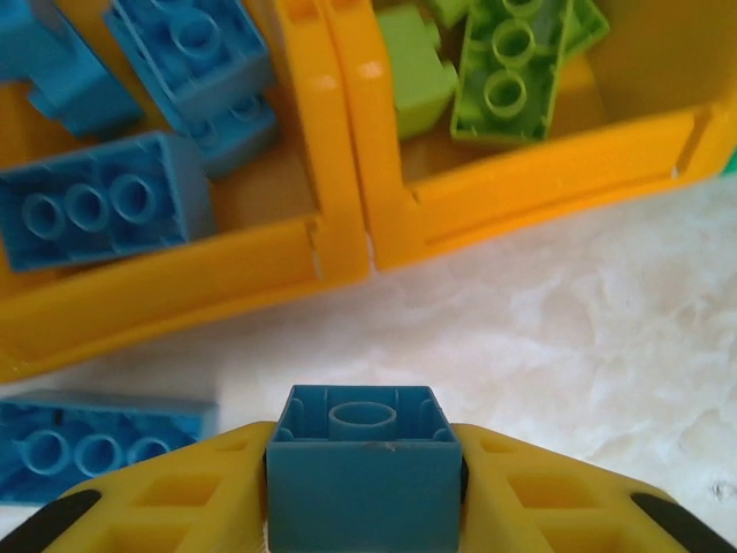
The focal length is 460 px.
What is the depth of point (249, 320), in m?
0.167
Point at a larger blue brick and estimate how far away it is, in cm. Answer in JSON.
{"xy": [62, 438], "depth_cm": 14.1}
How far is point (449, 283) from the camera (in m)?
0.172
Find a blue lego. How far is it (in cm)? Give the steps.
Pixel: (364, 460)
Endpoints: (267, 469), (461, 469)
Size in pixels = 461 - 267 = 194 px
True size ≈ 3.2 cm
Depth = focal length * true size / size in pixels = 460 * 3.2 / 194 = 7.6 cm
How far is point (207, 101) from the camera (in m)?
0.139
